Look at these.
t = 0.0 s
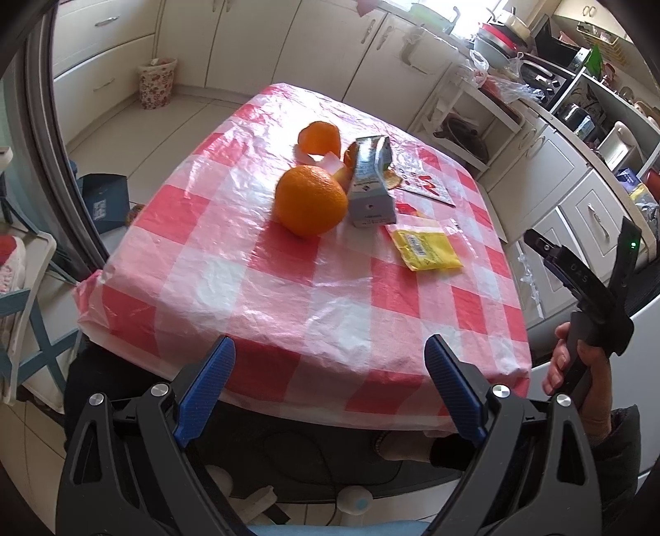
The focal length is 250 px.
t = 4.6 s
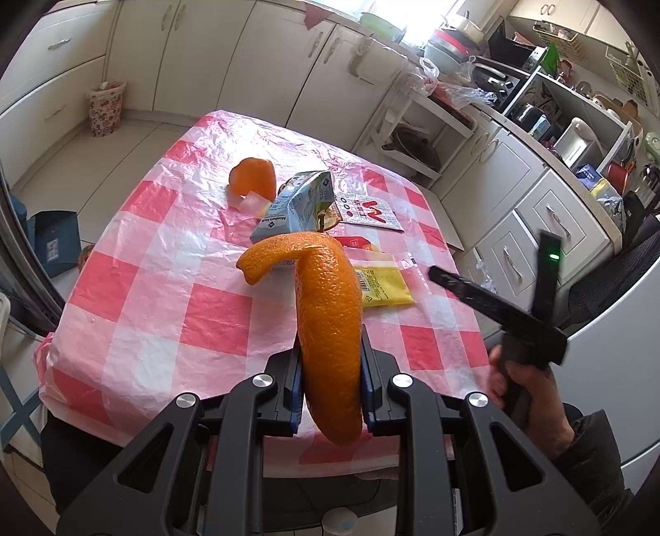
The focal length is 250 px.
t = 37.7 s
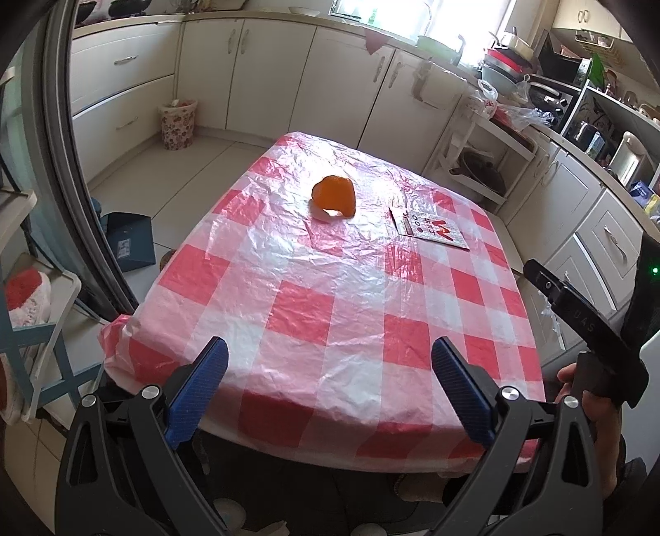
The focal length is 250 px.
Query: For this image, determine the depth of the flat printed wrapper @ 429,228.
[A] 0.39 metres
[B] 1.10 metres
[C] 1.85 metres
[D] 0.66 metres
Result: [A] 0.39 metres
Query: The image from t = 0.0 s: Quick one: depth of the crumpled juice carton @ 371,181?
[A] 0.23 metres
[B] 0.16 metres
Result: [A] 0.23 metres
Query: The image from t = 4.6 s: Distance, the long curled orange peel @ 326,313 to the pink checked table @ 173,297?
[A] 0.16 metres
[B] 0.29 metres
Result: [A] 0.16 metres
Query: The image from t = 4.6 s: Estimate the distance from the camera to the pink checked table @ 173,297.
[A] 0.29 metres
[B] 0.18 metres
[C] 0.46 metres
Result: [B] 0.18 metres
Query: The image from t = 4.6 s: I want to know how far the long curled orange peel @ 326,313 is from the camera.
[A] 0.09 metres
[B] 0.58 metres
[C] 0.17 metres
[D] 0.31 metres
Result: [A] 0.09 metres
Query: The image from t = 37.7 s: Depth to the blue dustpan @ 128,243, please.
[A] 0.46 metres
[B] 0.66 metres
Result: [B] 0.66 metres
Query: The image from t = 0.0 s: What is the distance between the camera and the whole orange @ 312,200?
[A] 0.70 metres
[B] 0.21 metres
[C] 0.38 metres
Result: [B] 0.21 metres
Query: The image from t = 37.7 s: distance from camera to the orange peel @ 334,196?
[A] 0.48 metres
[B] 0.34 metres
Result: [B] 0.34 metres
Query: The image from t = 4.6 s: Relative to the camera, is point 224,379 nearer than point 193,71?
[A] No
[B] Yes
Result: [B] Yes
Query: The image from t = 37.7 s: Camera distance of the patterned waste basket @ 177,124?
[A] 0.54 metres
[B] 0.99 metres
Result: [B] 0.99 metres
